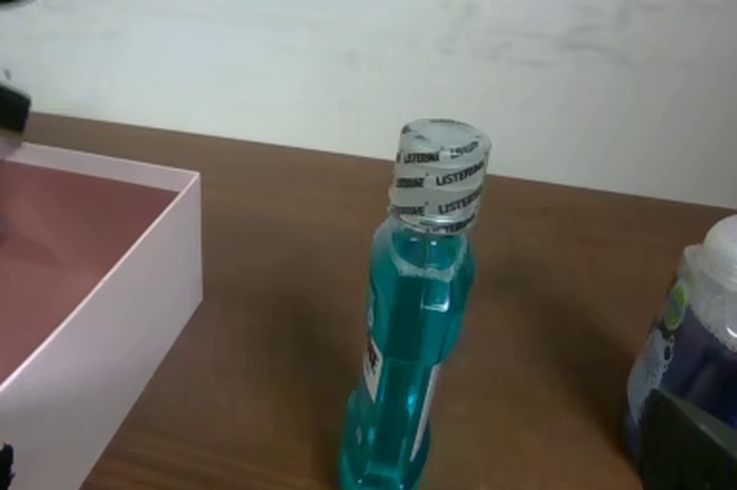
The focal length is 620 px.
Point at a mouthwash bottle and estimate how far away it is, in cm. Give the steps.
Location: (422, 261)
Edges: (367, 316), (459, 330)
Size in the image = sqrt((459 - 367)^2 + (330 - 316)^2) = 93 px
Physical size ≈ 3.3 cm
Depth = focal length * physical size / size in the image = 620 * 3.3 / 93 = 22.0 cm
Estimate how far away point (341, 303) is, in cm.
41.9
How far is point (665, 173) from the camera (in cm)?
57.9
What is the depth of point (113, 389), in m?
0.30
